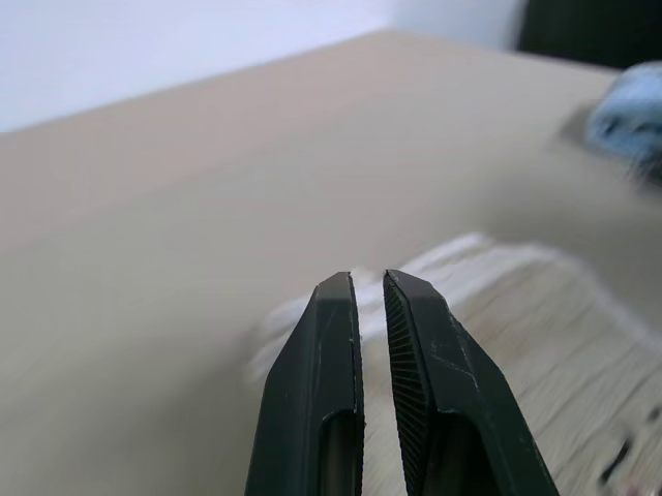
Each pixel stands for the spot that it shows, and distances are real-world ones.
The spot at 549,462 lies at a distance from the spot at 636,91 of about 308 millimeters.
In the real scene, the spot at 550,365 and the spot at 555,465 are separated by 41 millimeters, point to point.
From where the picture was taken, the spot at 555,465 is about 135 millimeters away.
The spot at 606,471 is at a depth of 134 millimeters.
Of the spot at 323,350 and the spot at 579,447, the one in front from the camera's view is the spot at 323,350.
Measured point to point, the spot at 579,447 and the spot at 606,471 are 9 millimeters apart.
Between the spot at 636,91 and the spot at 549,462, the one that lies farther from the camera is the spot at 636,91.
